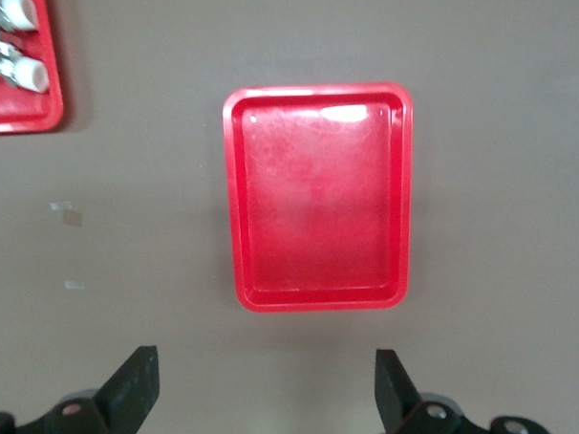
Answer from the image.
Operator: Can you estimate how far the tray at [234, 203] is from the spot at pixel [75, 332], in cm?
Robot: approximately 36.2 cm
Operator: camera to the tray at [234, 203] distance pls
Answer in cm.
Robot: approximately 54.1 cm
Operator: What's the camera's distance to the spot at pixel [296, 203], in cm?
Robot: approximately 56.7 cm
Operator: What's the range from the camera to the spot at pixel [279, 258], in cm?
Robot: approximately 58.6 cm
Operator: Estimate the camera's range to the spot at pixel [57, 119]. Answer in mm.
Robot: approximately 523 mm
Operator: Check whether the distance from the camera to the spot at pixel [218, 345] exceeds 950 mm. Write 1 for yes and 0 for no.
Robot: 0
